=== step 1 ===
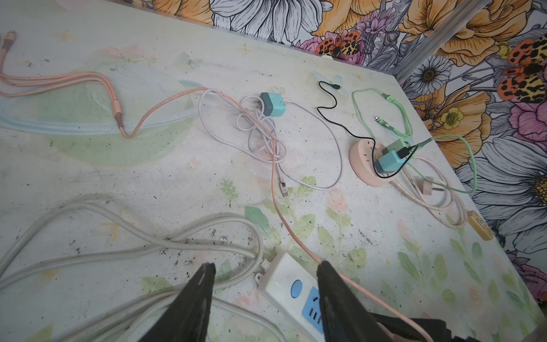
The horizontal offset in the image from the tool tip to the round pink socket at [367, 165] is 0.21 m to the right.
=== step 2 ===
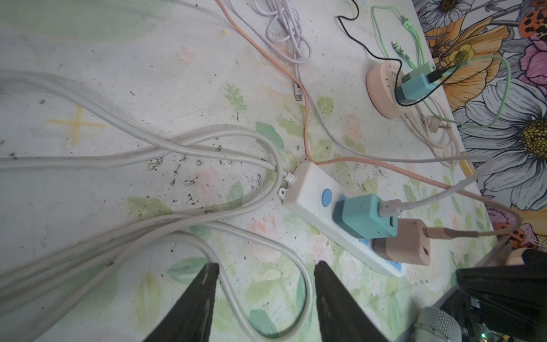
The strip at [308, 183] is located 0.12 m from the end effector's fingertips.
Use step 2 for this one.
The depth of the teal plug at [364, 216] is 0.18 m.
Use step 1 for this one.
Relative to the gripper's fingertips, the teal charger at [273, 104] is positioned 0.02 m to the right, 0.02 m up and 0.33 m forward.
